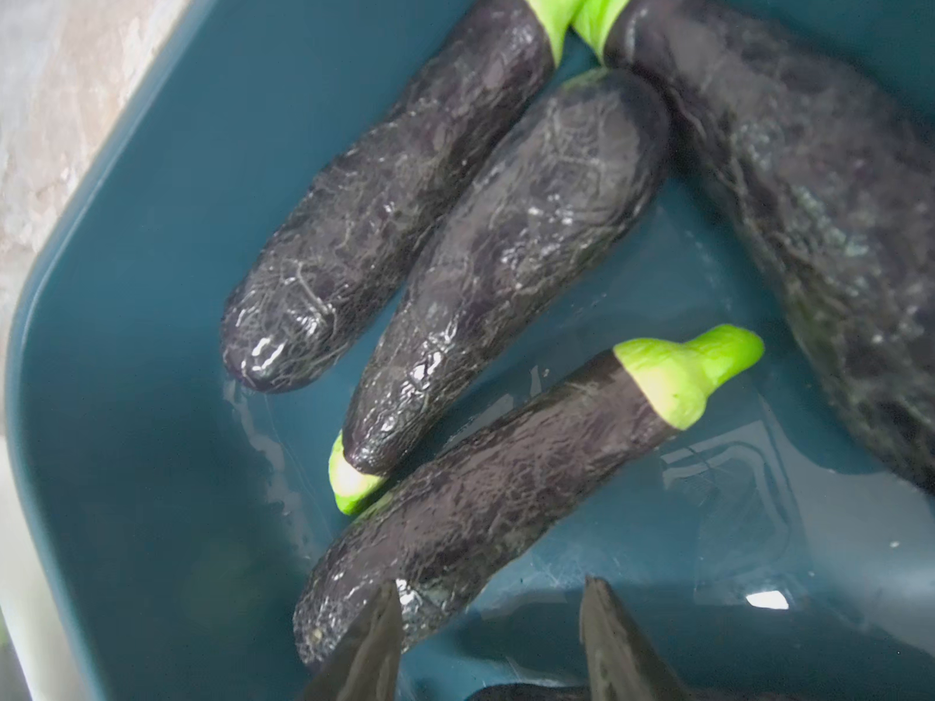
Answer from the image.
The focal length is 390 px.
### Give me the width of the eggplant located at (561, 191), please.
3.5 centimeters

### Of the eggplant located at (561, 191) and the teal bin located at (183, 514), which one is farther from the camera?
The farther one is the teal bin.

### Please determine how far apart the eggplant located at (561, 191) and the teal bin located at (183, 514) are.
The distance is about 16.0 centimeters.

